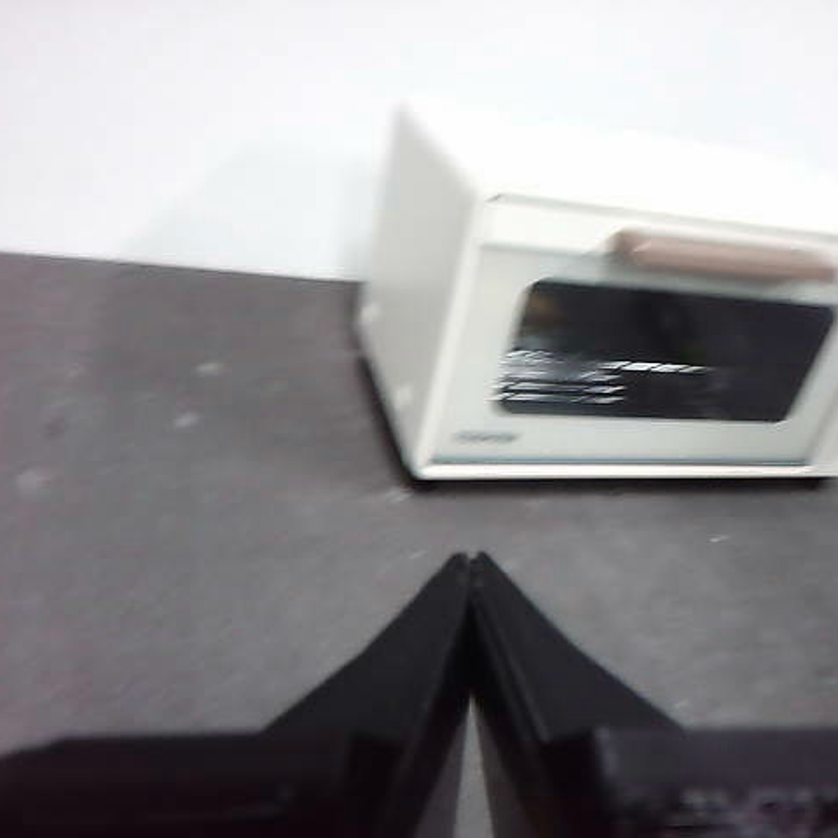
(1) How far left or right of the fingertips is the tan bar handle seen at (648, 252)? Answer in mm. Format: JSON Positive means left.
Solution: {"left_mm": -90}
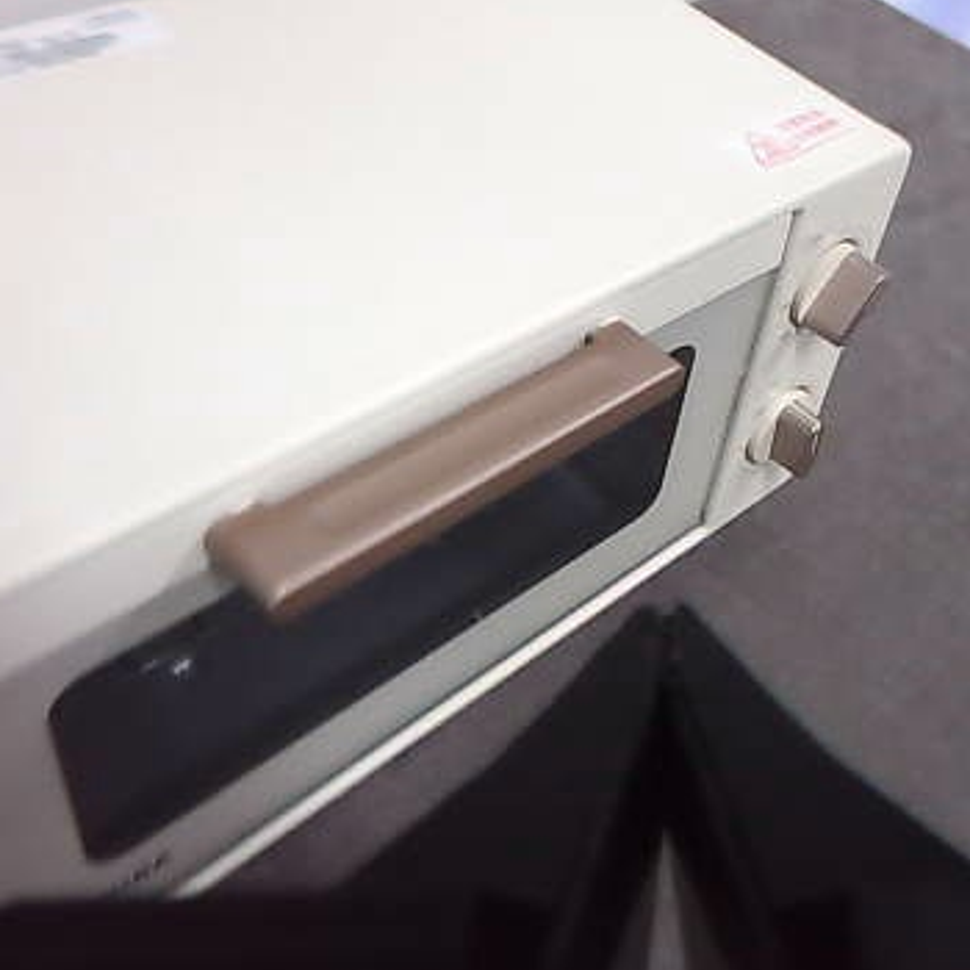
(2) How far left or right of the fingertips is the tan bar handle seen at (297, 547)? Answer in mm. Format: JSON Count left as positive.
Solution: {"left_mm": 85}
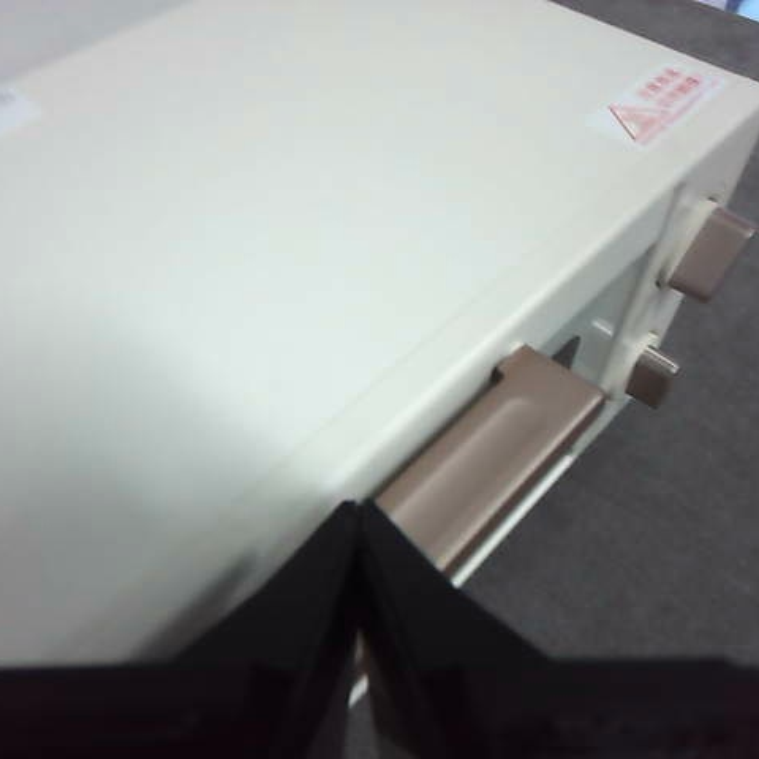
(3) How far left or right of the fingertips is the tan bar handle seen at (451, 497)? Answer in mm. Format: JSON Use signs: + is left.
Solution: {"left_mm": -22}
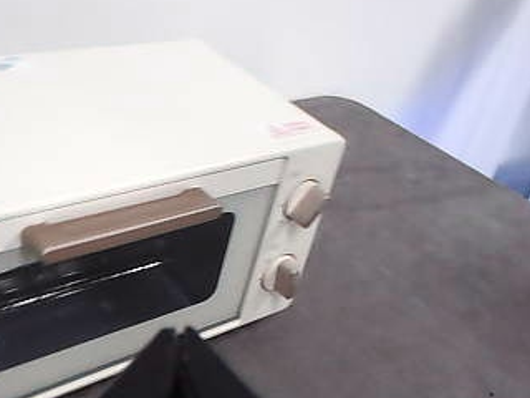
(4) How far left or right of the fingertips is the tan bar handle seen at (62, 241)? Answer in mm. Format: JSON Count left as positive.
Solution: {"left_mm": 68}
